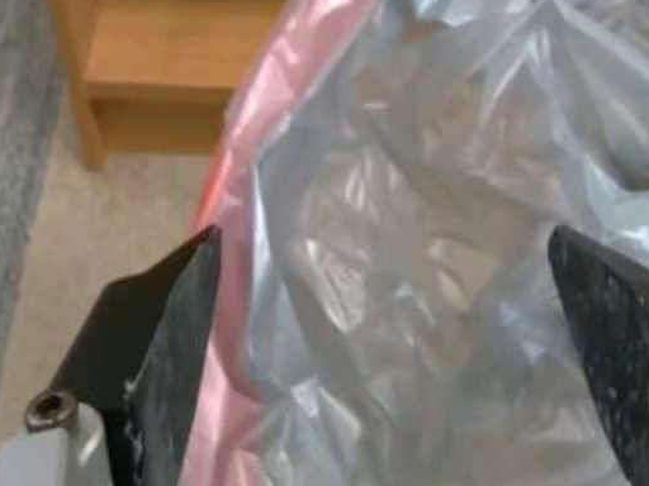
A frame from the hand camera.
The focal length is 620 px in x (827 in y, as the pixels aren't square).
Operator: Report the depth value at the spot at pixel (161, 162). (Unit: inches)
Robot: 19.5 in
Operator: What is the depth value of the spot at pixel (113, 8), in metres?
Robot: 0.467 m
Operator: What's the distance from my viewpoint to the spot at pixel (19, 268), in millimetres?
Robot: 441 mm
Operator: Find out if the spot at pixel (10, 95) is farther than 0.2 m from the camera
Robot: yes
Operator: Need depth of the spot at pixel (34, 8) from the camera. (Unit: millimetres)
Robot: 567 mm
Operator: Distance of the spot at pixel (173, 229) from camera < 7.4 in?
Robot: no
